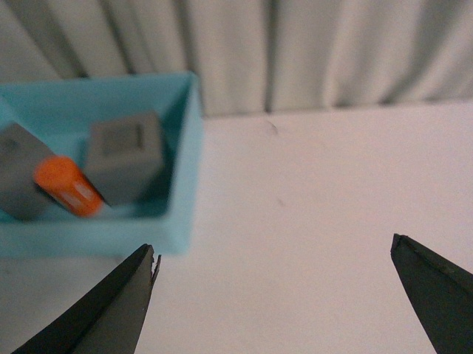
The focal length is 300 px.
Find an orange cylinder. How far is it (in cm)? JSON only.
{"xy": [58, 175], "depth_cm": 35.6}
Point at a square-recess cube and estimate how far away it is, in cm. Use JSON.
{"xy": [126, 156], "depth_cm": 36.5}
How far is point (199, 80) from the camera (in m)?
0.418
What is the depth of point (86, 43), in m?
0.381
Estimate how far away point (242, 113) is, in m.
0.479
